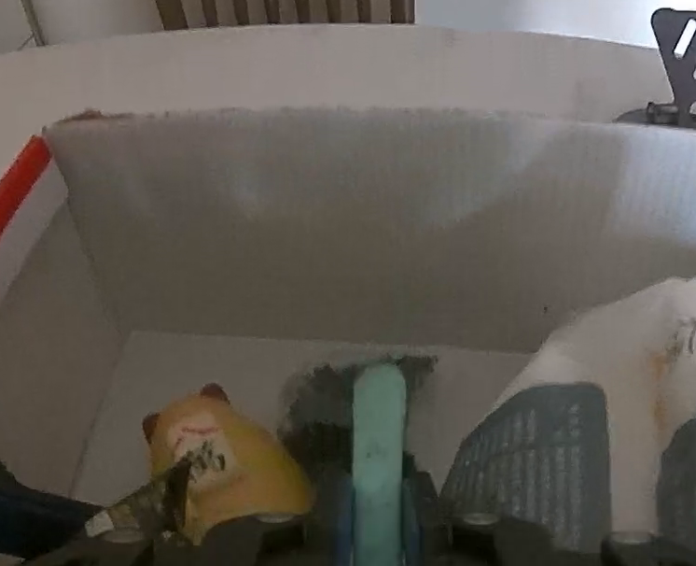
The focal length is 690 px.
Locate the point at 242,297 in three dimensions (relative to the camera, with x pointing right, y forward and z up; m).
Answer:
(-0.042, 0.274, -0.006)

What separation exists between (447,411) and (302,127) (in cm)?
11.8

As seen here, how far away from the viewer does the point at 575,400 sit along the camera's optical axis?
0.150 meters

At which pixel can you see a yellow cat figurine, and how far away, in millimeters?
(218, 443), 203 millimeters

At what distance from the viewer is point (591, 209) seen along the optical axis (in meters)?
0.217

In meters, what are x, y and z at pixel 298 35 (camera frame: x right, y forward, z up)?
(-0.037, 0.481, 0.179)

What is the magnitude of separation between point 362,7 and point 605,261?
3.096ft

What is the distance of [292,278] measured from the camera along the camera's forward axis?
26.3cm

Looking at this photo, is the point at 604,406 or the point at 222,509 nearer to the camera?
the point at 604,406

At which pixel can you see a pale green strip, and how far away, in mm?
[377,480], 117 mm

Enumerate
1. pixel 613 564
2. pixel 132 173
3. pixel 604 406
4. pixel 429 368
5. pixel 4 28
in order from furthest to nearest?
pixel 4 28 > pixel 429 368 > pixel 132 173 > pixel 604 406 > pixel 613 564

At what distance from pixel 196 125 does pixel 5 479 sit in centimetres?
12.6

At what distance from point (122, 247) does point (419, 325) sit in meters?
0.120

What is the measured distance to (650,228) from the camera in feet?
0.711

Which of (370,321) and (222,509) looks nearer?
(222,509)

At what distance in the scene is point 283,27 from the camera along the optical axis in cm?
49.1

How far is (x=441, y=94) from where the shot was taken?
0.408 m

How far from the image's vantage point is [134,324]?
29.6 centimetres

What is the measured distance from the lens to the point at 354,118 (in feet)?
0.690
